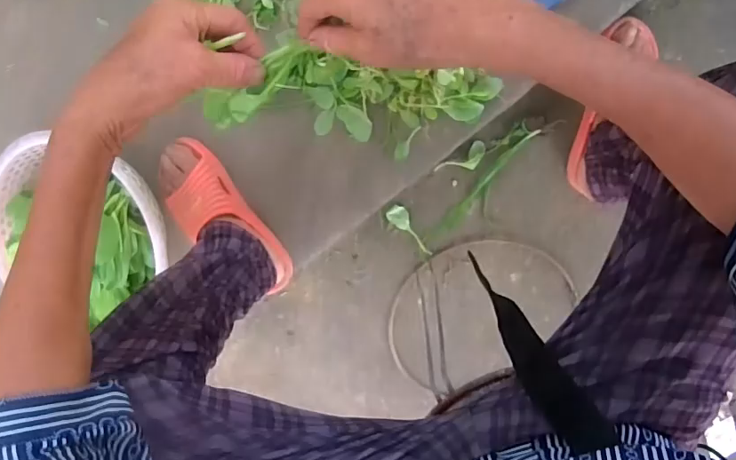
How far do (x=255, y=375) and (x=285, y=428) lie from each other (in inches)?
17.92

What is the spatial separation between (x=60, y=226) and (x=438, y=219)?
512 mm

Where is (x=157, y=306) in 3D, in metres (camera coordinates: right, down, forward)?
(-0.195, 0.071, 0.480)

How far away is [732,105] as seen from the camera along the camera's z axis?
0.724 ft

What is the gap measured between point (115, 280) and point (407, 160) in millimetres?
374

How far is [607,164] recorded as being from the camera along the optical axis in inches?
21.79

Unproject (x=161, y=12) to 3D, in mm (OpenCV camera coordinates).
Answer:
(-109, -120, 265)

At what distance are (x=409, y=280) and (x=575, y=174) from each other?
0.260 metres

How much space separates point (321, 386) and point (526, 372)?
48.5 cm

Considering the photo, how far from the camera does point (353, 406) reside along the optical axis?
2.702 feet

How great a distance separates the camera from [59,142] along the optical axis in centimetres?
24.6

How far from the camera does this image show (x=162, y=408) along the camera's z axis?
0.346 metres

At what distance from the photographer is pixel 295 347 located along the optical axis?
2.587 ft

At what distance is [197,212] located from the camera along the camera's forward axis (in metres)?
0.612

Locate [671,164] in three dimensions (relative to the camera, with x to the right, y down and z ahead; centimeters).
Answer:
(16.2, -3.4, 25.6)

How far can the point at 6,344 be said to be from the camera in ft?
0.773

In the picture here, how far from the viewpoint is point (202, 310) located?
19.10 inches

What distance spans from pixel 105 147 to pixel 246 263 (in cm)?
34.5
